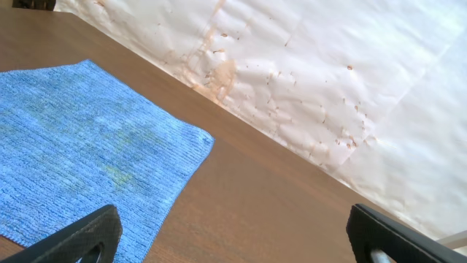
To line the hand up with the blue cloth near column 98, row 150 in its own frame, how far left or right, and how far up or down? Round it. 19 centimeters to the left / 9 centimeters down
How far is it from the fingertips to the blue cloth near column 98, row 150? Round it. 28 centimeters
